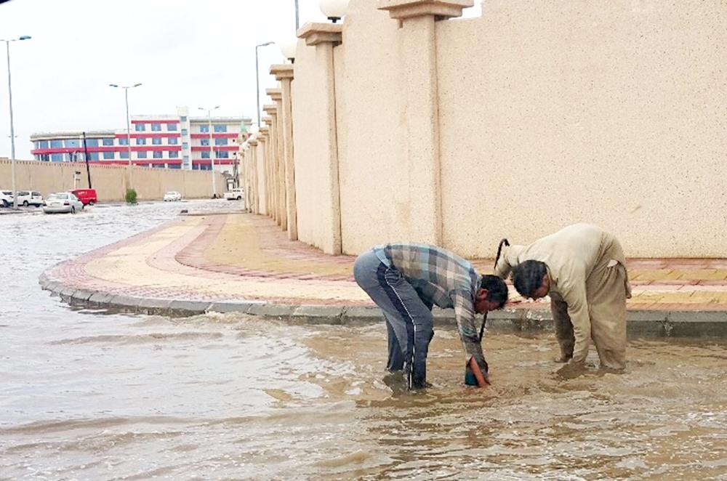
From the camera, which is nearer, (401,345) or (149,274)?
(401,345)

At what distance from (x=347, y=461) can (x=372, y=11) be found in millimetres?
10259

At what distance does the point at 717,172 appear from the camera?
11.6 m

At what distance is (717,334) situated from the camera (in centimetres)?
784

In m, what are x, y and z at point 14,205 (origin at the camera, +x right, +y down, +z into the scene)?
(-23.02, -2.28, 61.16)

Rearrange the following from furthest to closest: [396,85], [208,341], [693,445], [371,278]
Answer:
1. [396,85]
2. [208,341]
3. [371,278]
4. [693,445]

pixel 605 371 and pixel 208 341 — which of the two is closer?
pixel 605 371

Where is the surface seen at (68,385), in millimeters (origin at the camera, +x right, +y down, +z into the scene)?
(-2262, 1113, 7121)

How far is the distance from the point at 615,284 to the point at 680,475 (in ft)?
7.51

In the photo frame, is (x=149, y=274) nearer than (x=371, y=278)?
No

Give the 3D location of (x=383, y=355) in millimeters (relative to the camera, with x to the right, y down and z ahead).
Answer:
(168, 969, 7805)

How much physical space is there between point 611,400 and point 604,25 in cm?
735

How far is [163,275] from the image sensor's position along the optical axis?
1363 centimetres

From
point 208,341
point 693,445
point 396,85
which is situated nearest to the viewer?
point 693,445

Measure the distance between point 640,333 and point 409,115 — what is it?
5.91 m

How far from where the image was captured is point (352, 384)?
268 inches

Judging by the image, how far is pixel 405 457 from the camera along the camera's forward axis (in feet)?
16.2

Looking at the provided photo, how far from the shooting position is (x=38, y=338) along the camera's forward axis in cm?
946

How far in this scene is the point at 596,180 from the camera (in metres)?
12.2

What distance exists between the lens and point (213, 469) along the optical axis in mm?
4832

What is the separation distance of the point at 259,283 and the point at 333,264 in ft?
6.58

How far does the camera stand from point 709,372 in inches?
261

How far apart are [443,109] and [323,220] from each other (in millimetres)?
3705
